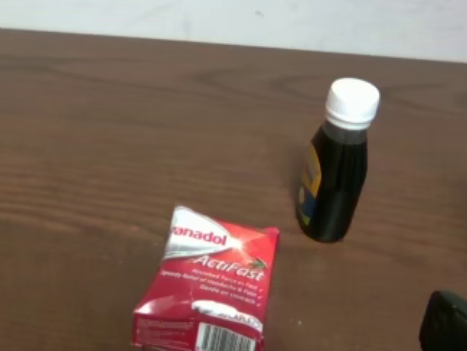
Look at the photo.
How wide does the hand have to open to take the bottle? A rough figure will do.
Answer:
38mm
Does the bottle or the red Panadol packet sit farther from the camera?
Answer:
The bottle
So how far is the red Panadol packet @ <201, 312> from the bottle @ <332, 182>? A rough figure will do.
Answer:
119mm
